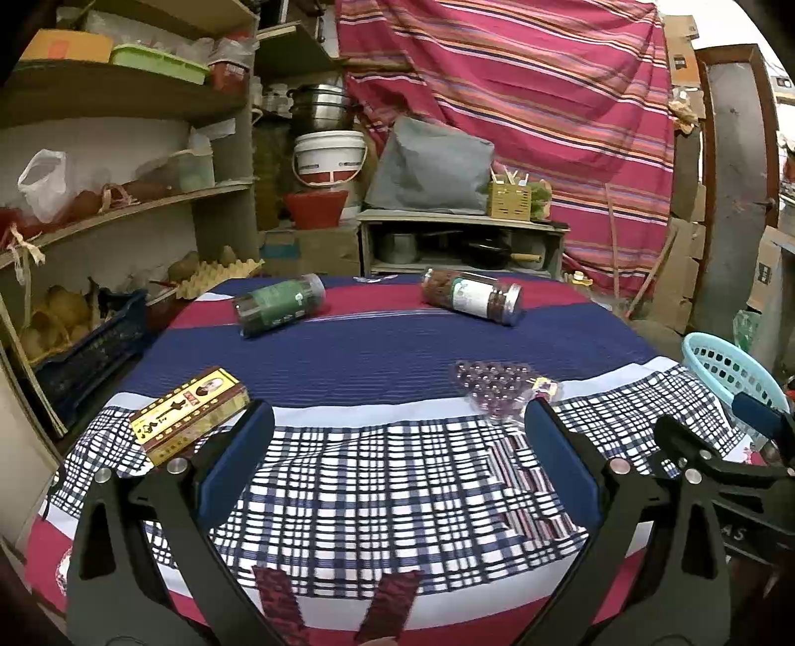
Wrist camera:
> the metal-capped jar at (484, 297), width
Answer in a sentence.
Width-wise, the metal-capped jar at (484, 297) comes in at 55 mm.
